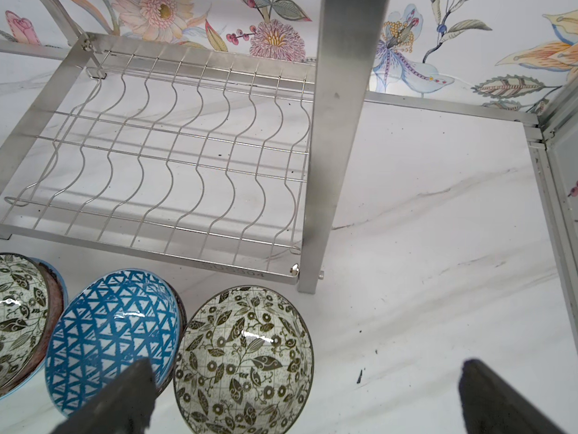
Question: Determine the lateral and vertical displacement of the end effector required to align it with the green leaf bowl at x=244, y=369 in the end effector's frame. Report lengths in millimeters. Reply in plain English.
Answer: Move the gripper 56 mm left and 189 mm down.

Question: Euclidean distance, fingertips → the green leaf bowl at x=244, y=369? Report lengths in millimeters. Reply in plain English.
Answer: 241 mm, roughly.

